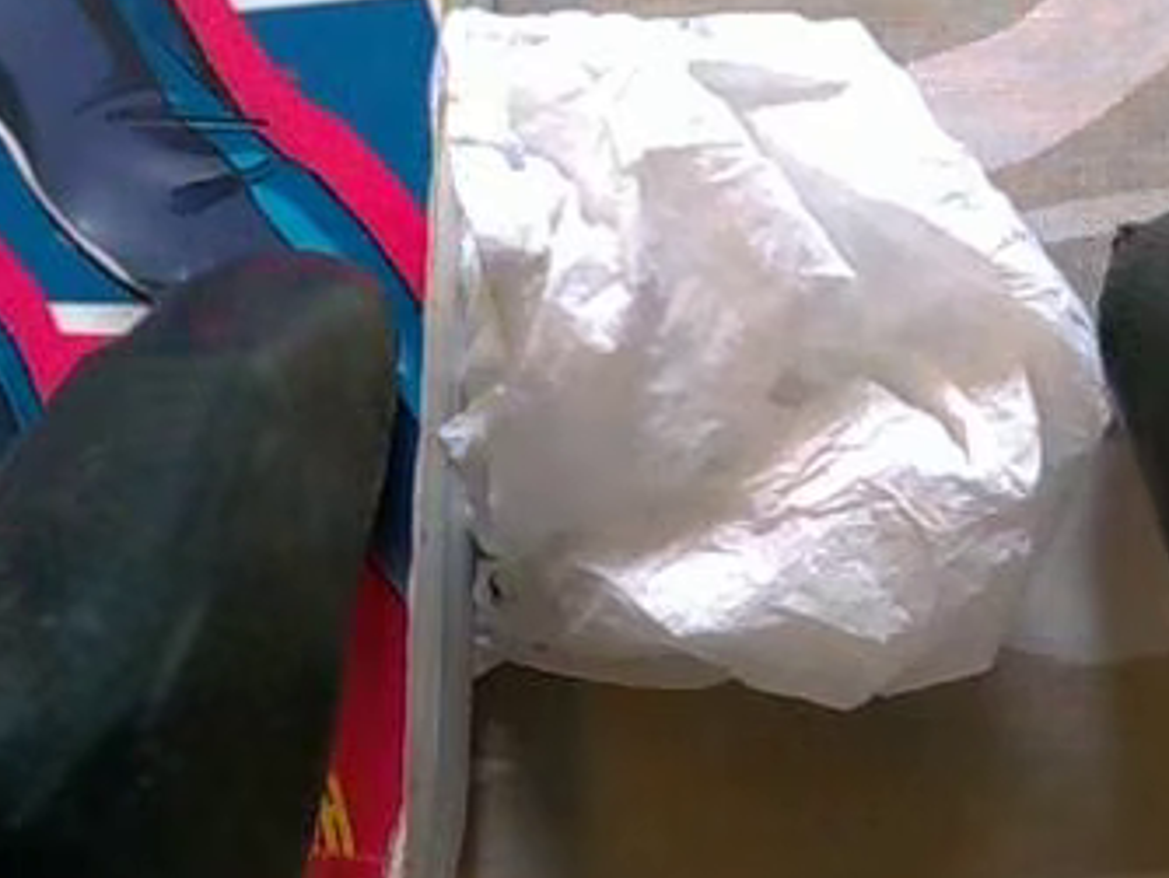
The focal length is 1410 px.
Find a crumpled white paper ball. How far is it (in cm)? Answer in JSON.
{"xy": [754, 348], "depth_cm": 9.0}
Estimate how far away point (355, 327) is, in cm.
8.7
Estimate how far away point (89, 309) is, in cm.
11.1
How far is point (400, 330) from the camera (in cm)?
10.6
